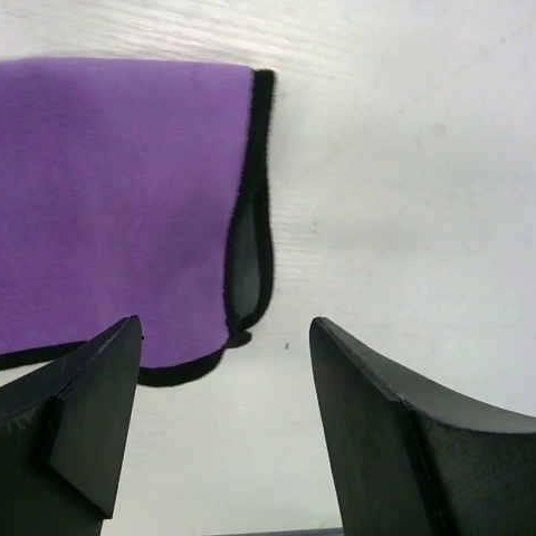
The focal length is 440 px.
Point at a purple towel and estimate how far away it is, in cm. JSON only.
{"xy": [53, 198], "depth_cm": 20.3}
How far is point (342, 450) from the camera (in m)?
0.109
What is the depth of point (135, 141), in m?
0.196
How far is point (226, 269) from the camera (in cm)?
22.8
